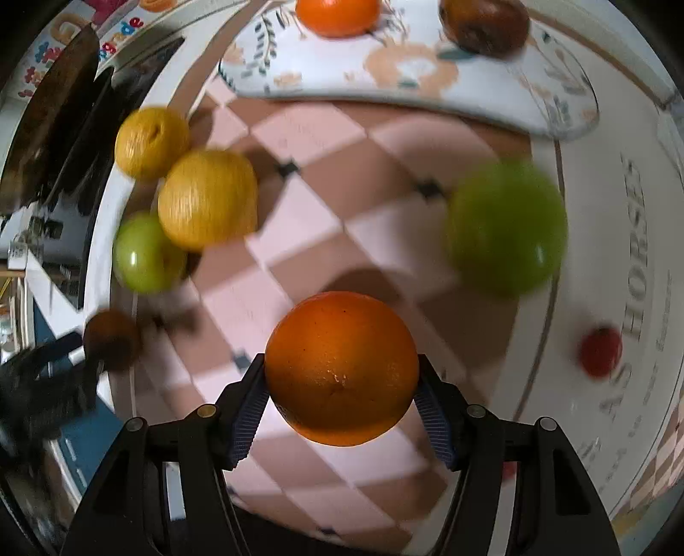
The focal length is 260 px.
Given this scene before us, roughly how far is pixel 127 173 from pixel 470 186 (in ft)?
0.688

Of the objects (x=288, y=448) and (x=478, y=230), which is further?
(x=288, y=448)

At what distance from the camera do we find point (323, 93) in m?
0.124

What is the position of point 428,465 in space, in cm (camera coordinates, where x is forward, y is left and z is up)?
(11.9, -4.9, -9.8)

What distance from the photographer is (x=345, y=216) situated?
0.133 m

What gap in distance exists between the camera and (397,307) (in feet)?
0.414

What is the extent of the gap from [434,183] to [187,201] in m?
0.122

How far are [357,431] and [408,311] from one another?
0.211 ft

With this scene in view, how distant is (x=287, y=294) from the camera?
138mm

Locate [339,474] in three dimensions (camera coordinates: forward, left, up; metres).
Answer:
(0.129, 0.000, -0.108)

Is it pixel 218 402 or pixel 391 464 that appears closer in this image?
pixel 218 402

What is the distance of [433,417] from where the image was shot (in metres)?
0.079

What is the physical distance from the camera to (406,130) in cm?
12.7

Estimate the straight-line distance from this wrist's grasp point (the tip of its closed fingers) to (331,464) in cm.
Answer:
6.5

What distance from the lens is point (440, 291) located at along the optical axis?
4.80 inches

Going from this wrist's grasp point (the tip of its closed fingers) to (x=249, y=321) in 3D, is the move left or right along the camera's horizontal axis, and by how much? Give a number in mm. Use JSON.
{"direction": "left", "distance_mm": 53}

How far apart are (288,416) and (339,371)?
29 millimetres

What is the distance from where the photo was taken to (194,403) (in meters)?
0.151

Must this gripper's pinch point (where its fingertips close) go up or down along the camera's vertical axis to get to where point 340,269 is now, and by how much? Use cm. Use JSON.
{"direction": "up", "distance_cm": 4.7}

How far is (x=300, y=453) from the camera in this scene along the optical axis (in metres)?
0.134

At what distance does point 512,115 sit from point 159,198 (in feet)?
0.652

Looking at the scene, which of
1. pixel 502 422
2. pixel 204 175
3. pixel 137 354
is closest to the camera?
pixel 502 422

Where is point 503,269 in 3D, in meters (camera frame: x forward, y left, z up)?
(0.079, -0.057, 0.007)

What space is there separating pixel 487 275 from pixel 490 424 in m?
0.051

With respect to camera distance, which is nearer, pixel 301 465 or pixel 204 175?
pixel 204 175

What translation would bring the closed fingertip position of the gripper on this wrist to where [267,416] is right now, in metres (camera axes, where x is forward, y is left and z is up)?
(0.010, 0.044, -0.038)

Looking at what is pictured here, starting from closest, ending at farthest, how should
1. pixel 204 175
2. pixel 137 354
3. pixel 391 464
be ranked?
pixel 204 175 → pixel 391 464 → pixel 137 354
